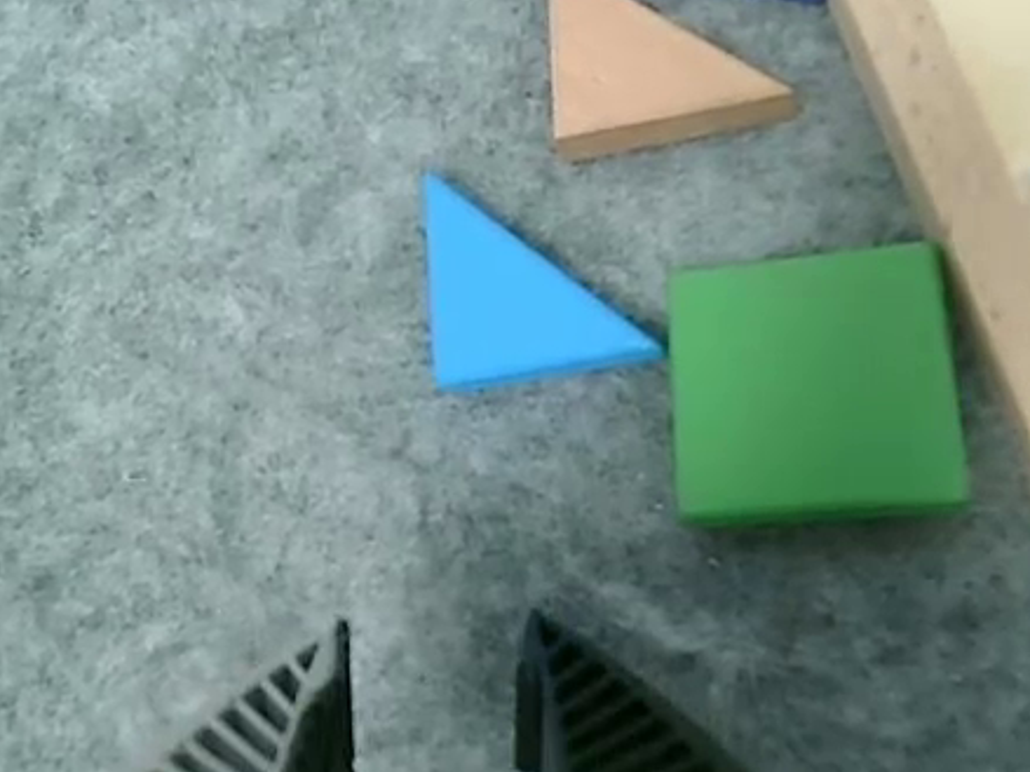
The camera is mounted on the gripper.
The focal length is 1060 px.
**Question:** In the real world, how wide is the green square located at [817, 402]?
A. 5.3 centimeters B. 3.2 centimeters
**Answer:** B

